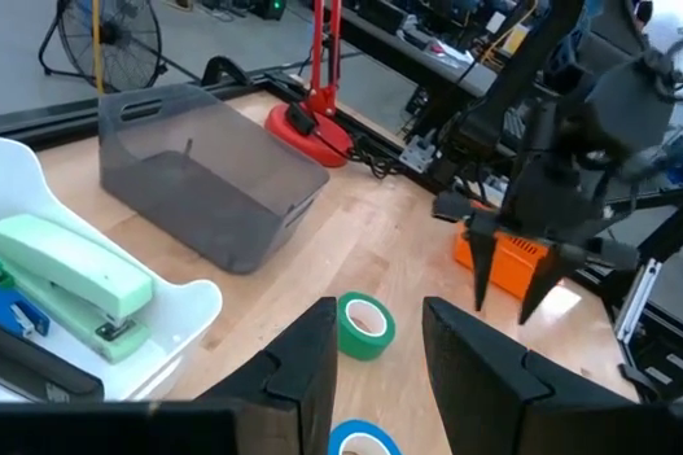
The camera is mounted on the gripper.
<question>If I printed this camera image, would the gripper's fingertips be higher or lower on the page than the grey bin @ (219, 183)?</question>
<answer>lower</answer>
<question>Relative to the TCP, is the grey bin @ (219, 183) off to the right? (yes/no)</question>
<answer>no</answer>
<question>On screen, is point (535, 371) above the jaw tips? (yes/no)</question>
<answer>no</answer>
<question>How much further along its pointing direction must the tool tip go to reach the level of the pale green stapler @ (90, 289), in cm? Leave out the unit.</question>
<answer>13.1</answer>
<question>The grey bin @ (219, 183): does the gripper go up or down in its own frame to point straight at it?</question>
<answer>down</answer>
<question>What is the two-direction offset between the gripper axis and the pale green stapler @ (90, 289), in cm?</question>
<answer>left 16.2; down 6.1</answer>
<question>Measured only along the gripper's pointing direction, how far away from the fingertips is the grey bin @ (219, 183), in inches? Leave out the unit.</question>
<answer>14.8</answer>
